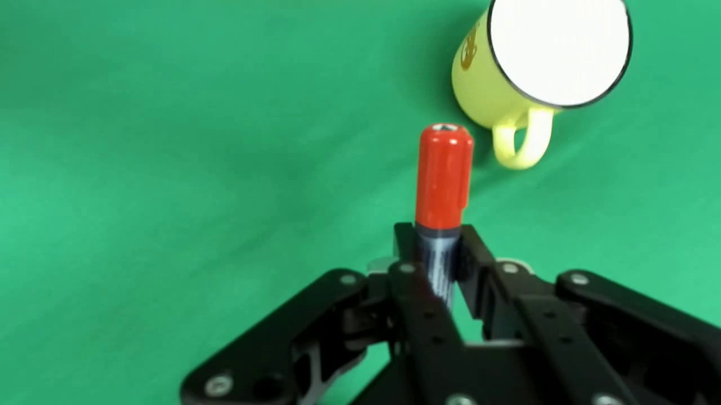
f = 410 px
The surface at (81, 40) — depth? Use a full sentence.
The distance from the camera to the surface at (81, 40) is 30.0 centimetres.

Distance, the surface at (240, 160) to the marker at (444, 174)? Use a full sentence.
As the crow flies, the surface at (240, 160) to the marker at (444, 174) is 20.5 centimetres.

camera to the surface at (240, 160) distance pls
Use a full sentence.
The camera is separated from the surface at (240, 160) by 31.1 centimetres.

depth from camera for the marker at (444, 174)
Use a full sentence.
In camera coordinates, the marker at (444, 174) has a depth of 14.6 centimetres.

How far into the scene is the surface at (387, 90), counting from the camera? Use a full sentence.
From the viewpoint of this photo, the surface at (387, 90) is 32.8 centimetres away.

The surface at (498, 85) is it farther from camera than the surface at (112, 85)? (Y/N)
N

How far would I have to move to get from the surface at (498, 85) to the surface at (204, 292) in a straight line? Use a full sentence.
The surface at (498, 85) and the surface at (204, 292) are 24.9 centimetres apart.

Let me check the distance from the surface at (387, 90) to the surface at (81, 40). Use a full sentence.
The real-world distance between the surface at (387, 90) and the surface at (81, 40) is approximately 22.7 centimetres.

